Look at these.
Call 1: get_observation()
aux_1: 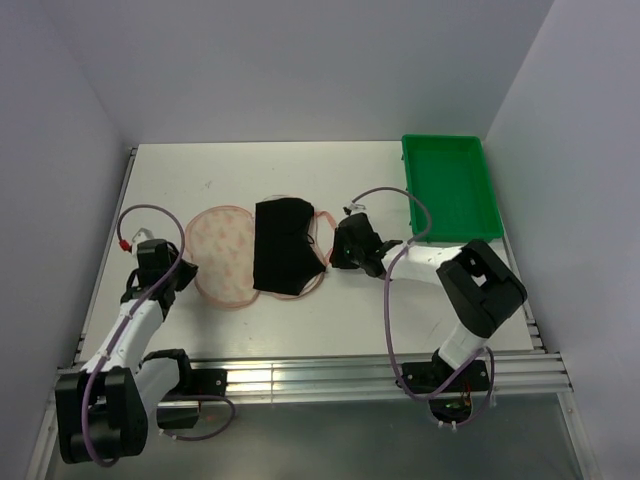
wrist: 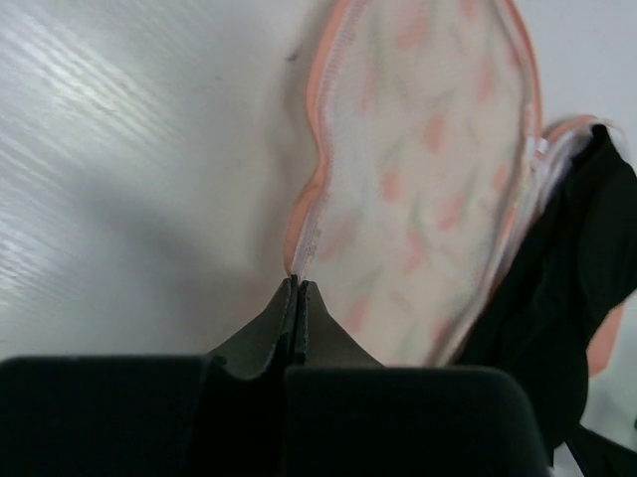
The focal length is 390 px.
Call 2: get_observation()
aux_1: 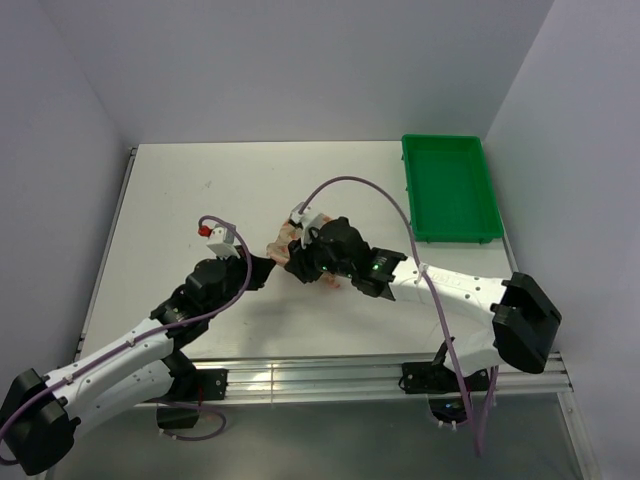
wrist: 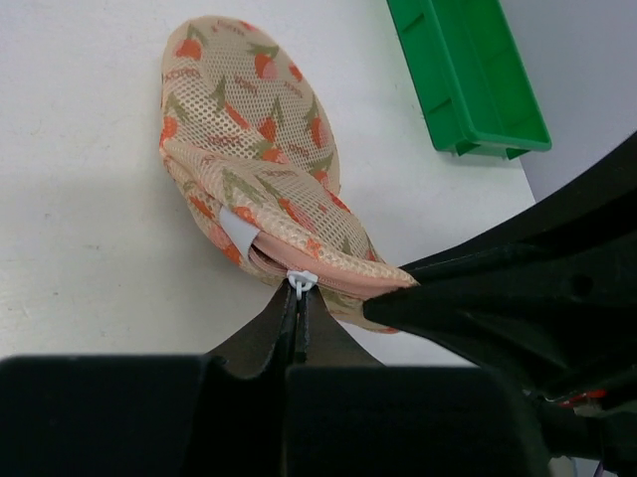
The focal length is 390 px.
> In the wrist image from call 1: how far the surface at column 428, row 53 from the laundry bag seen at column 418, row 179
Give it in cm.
approx 7 centimetres
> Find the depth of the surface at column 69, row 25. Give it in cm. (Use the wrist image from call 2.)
The depth is 27 centimetres.
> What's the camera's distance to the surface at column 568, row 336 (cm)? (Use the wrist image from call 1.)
28 centimetres, roughly.
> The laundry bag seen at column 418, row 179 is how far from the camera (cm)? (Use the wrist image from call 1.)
The depth is 23 centimetres.
